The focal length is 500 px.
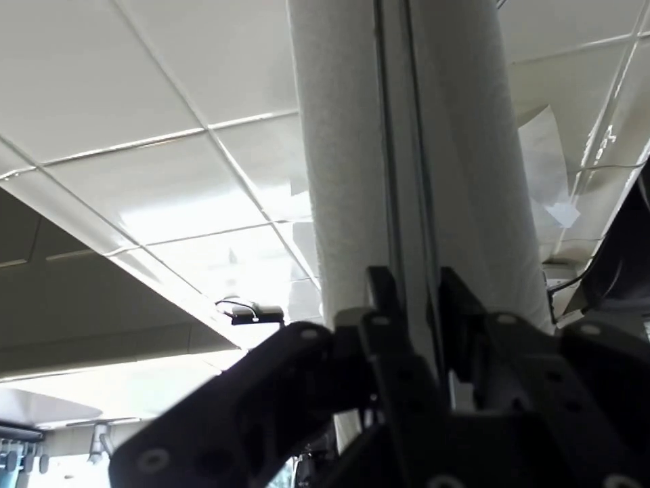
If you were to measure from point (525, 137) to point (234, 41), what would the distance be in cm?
24.4

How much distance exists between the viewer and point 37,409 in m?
1.213

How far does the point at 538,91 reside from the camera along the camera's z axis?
370 millimetres

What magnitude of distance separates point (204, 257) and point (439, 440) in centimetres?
52.8

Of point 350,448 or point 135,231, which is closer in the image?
point 350,448

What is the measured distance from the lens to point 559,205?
504mm

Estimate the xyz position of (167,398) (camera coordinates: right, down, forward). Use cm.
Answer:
(-37.3, 36.5, 117.1)

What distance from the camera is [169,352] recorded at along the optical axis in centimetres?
91.9

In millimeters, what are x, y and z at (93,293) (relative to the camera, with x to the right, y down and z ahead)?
(-484, 103, 1031)

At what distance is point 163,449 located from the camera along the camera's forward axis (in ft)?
0.274

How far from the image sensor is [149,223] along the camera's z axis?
1.670ft

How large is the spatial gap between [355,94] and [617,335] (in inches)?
5.65

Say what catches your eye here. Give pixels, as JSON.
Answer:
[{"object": "wire holder", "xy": [248, 314]}]

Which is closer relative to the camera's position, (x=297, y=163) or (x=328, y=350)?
(x=328, y=350)

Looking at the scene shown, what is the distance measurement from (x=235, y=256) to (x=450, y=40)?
0.408 m

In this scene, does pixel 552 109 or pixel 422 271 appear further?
pixel 552 109

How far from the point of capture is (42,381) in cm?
101.1

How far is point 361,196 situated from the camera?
21.1cm
